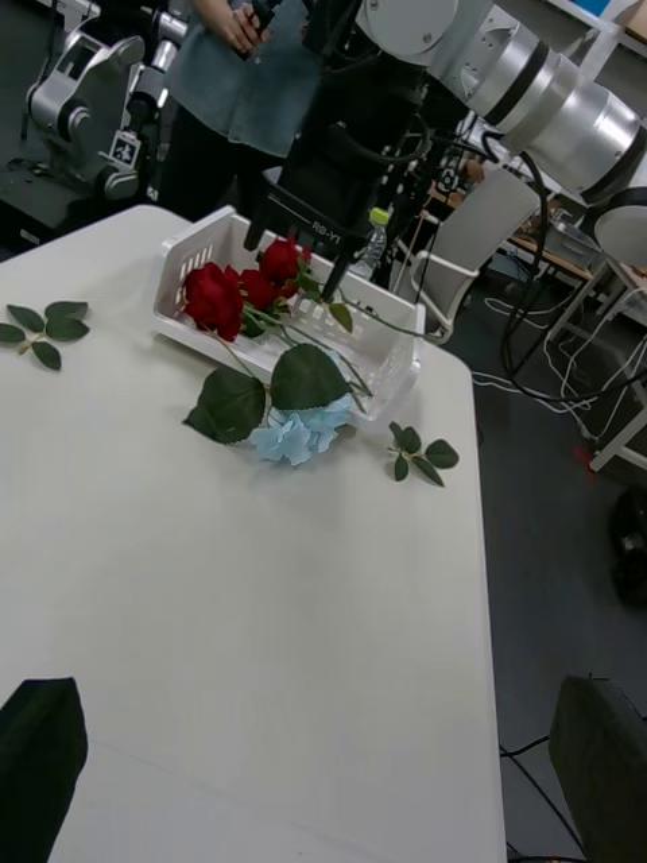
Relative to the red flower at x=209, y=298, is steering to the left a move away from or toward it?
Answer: toward
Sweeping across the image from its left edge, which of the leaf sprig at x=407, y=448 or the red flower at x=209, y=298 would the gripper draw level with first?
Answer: the red flower
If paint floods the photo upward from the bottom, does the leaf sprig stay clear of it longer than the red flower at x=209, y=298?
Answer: no
